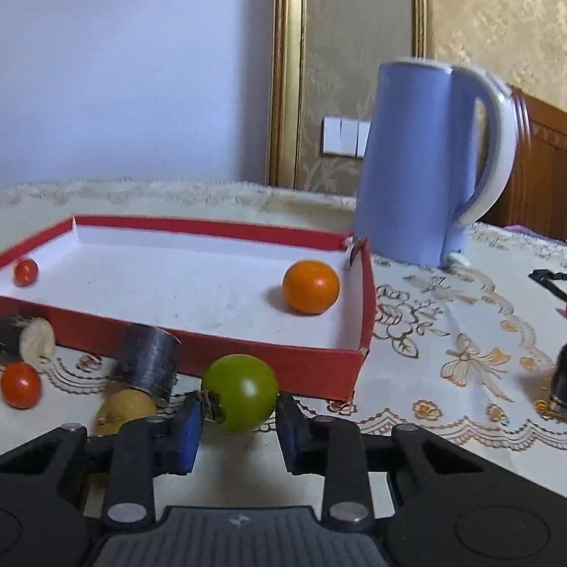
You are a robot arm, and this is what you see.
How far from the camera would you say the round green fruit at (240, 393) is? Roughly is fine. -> 13 centimeters
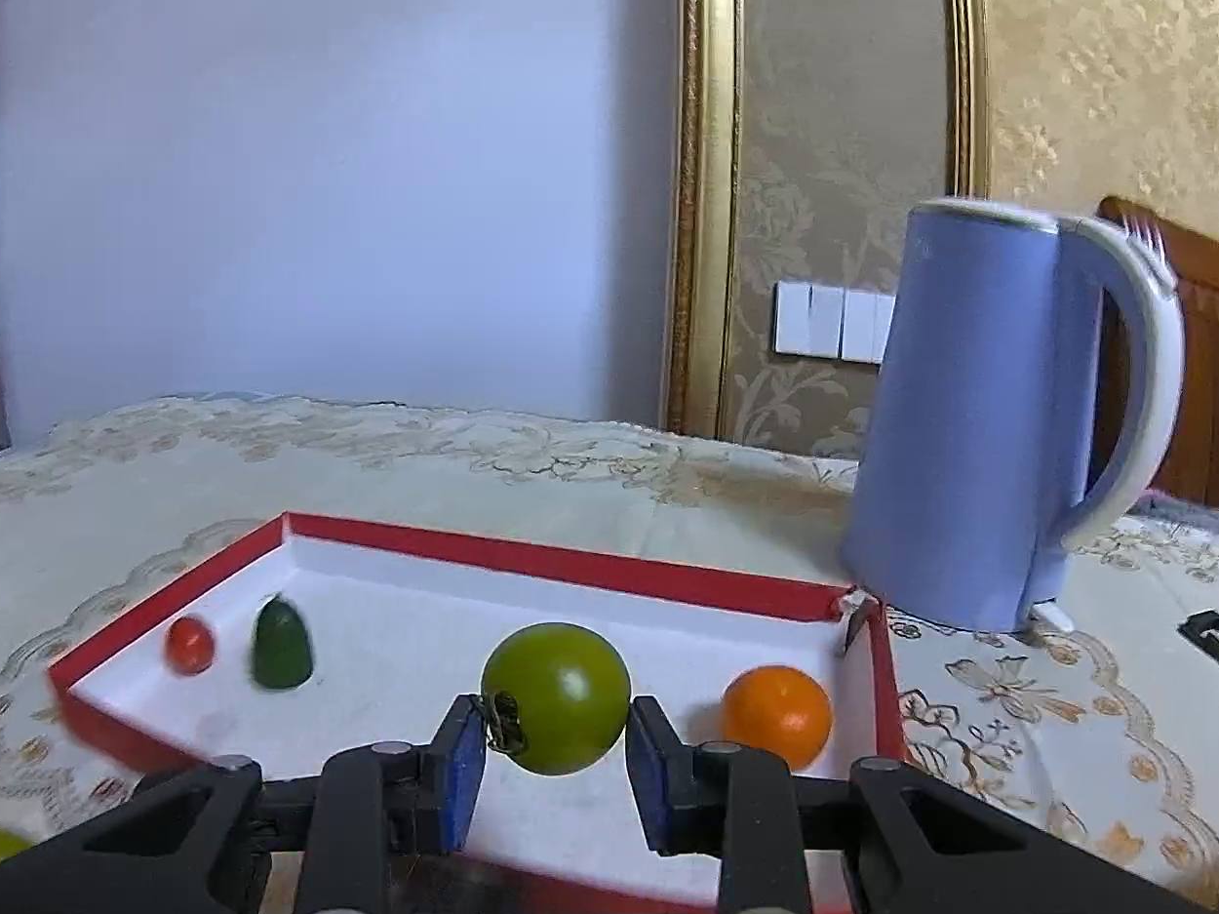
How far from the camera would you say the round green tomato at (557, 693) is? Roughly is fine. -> 13 centimeters
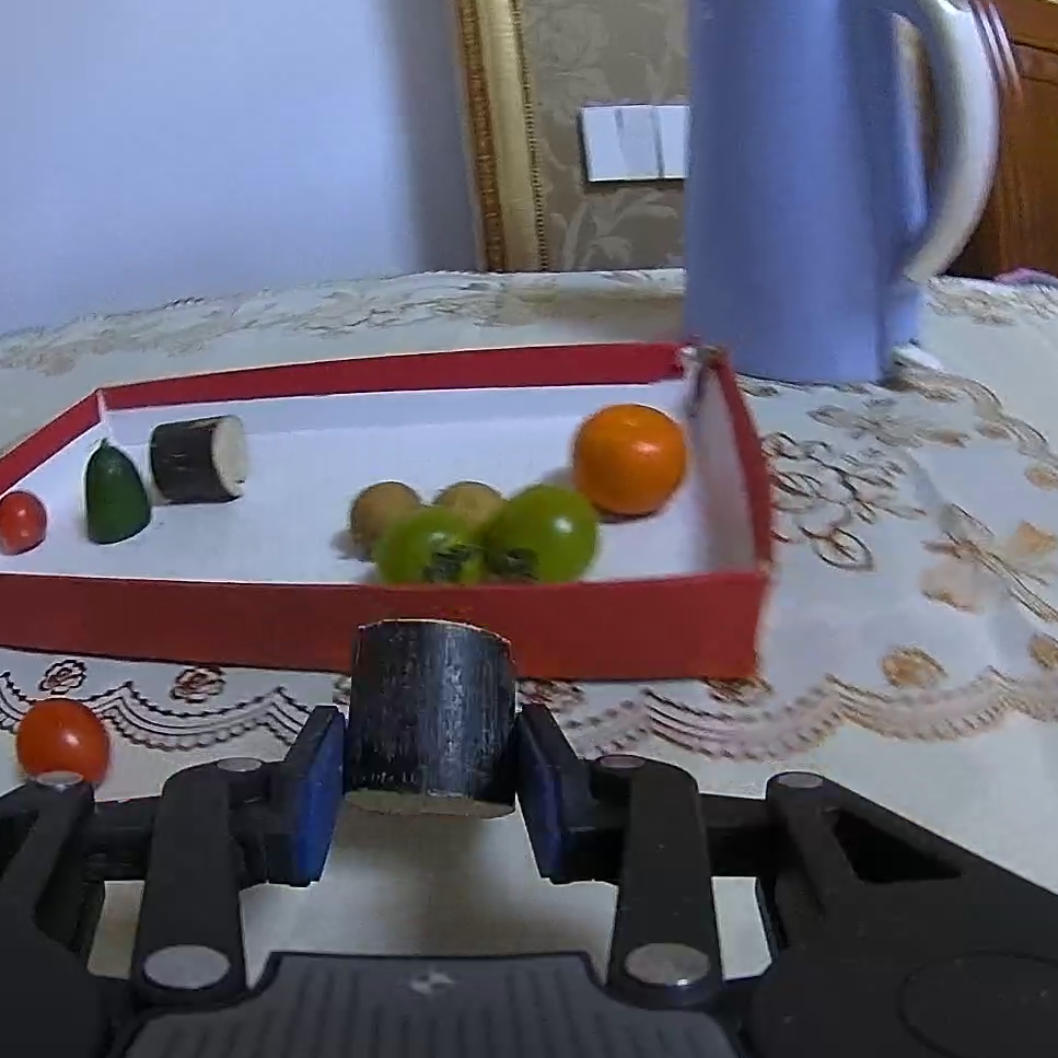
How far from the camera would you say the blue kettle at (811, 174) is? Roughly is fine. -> 35 centimeters
